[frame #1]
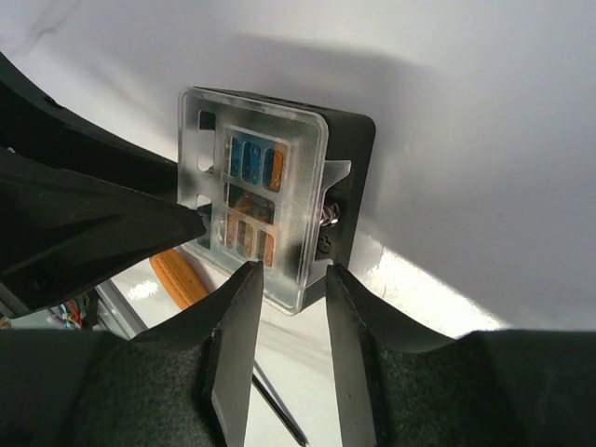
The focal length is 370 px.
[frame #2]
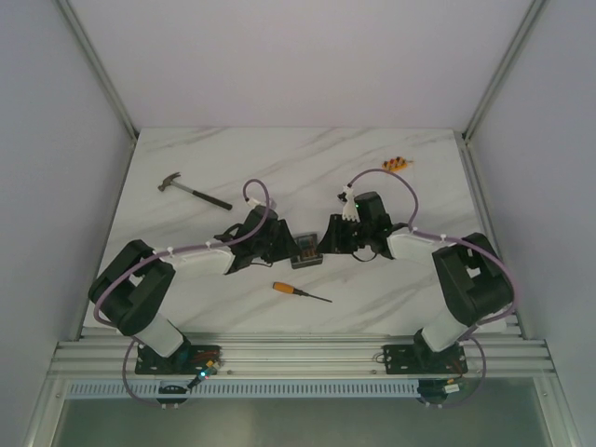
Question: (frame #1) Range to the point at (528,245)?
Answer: 5 inches

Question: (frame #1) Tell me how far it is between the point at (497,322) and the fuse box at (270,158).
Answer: 4 inches

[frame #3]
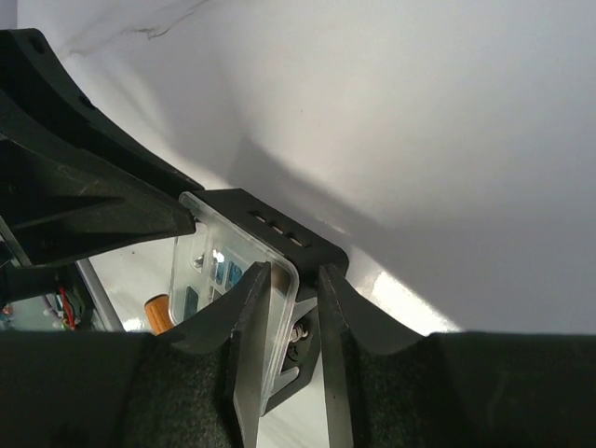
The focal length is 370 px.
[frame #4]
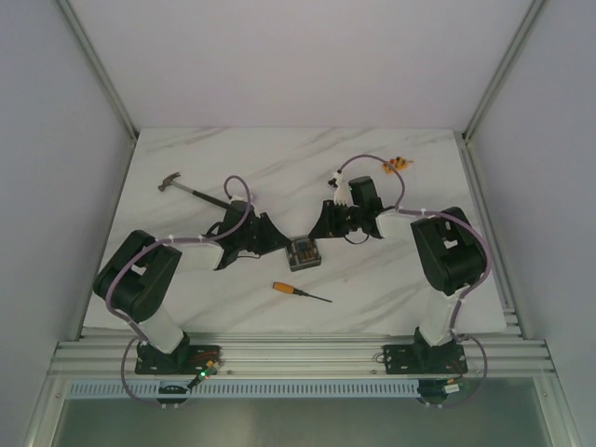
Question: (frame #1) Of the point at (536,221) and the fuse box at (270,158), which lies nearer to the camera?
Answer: the point at (536,221)

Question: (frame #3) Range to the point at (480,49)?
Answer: 5 inches

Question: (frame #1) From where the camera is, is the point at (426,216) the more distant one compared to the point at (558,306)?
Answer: yes

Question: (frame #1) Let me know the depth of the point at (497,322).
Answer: 5 inches

